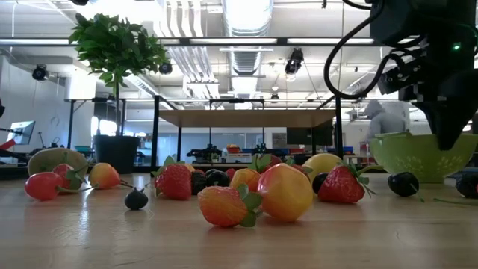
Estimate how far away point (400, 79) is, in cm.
31.4
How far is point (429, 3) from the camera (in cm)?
28.5
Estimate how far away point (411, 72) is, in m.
0.310
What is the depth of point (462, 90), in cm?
25.6
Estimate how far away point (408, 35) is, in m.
0.318
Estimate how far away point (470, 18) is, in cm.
30.3
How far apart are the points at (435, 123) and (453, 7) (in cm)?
15.1
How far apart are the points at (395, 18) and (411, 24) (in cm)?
2.3
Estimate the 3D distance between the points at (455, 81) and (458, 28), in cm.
9.6
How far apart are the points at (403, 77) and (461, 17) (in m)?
0.096
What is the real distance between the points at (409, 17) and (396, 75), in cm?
6.8
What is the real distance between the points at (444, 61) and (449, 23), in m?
0.046
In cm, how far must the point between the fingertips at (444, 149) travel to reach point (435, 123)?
3.8
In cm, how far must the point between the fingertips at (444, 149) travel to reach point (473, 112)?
5.9
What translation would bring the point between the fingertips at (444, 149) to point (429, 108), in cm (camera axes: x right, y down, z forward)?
-1.6, -5.8, 0.7
